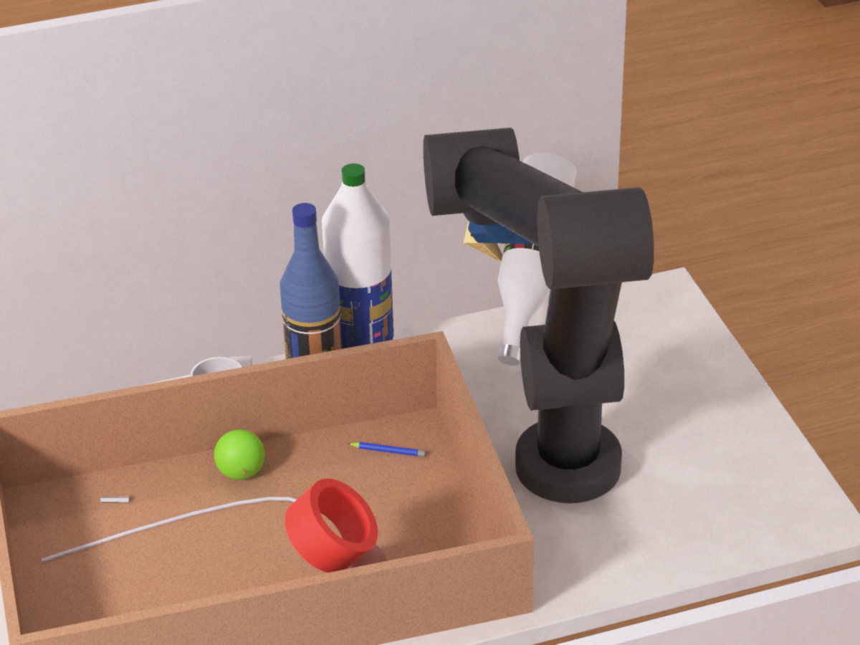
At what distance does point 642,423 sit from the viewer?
2705 millimetres

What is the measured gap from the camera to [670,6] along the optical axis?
5012 mm

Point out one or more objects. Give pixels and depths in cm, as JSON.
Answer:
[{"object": "pen", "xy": [389, 448], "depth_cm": 265.8}]

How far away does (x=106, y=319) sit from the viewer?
3.05 meters

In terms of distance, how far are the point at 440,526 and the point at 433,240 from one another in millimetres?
707

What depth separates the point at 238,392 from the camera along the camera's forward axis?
262.8 cm

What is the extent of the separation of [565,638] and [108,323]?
0.94 m

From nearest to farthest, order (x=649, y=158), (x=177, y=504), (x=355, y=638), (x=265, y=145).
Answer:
(x=355, y=638) < (x=177, y=504) < (x=265, y=145) < (x=649, y=158)

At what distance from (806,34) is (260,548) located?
9.119 ft

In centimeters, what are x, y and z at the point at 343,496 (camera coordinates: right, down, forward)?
(-10.1, 20.3, 240.5)

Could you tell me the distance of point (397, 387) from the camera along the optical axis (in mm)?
2693

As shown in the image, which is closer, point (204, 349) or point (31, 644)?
point (31, 644)

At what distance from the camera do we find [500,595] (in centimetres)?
241.0

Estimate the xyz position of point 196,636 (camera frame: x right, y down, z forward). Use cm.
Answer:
(-26.3, 35.3, 232.0)

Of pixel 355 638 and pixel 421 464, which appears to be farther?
pixel 421 464

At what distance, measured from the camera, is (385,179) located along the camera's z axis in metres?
3.06

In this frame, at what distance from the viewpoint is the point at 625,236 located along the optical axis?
7.329 ft

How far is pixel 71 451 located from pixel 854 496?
1.60 meters
